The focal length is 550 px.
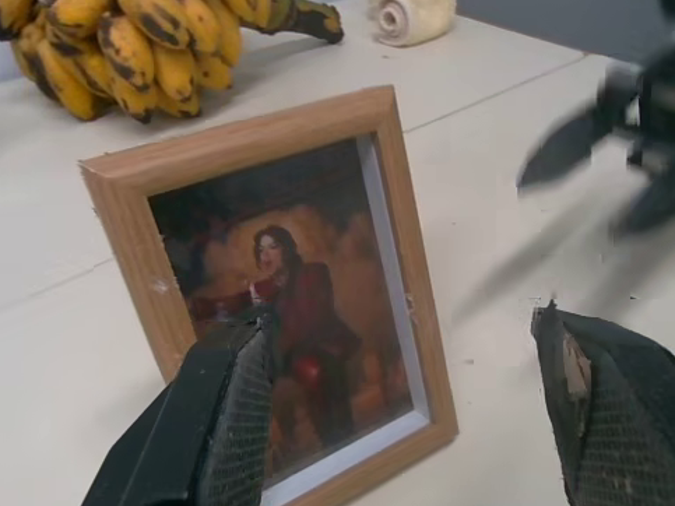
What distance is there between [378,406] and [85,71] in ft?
1.358

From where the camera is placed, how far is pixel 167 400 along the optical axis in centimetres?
7.2

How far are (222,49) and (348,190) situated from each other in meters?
0.345

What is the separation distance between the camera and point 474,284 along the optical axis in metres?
0.338

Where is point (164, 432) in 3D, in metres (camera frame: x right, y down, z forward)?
(-0.021, 0.022, 0.067)

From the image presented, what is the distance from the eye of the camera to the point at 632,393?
0.067m

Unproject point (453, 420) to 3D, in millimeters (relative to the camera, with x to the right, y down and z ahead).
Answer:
(54, 78, 252)

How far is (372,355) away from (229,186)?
0.096 m

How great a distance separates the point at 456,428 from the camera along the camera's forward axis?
0.253 metres

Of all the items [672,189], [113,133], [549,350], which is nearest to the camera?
[549,350]

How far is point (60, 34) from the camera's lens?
0.477m

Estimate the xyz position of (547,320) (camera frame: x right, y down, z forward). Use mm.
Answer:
(37, 12, 97)

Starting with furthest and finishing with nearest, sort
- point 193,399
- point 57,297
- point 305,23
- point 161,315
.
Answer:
point 305,23 > point 57,297 > point 161,315 > point 193,399

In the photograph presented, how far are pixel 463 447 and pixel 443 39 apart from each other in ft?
1.910

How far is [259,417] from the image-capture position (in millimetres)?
86

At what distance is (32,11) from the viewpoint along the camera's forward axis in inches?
21.09

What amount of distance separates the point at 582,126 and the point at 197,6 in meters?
0.332

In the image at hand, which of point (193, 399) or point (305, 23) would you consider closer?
point (193, 399)

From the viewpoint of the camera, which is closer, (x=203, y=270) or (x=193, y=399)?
(x=193, y=399)

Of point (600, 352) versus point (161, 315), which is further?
point (161, 315)

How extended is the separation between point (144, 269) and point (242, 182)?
0.042m

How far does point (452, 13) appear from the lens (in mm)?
718

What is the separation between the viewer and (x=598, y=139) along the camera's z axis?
11.07 inches
